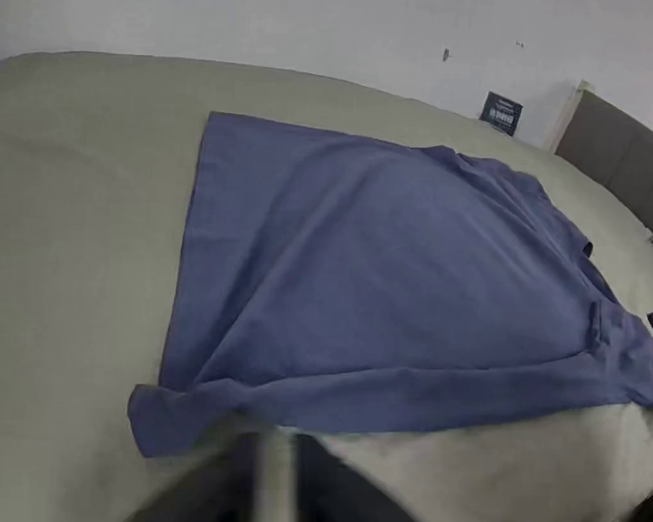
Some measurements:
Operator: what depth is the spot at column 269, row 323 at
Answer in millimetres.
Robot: 243
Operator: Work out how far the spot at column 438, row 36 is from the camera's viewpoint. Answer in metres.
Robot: 1.011
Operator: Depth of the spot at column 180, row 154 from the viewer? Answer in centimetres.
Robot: 39.8
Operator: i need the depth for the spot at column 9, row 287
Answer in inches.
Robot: 7.8
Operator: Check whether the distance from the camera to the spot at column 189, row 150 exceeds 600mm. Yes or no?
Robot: no
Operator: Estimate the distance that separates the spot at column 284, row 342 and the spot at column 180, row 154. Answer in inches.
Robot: 11.2
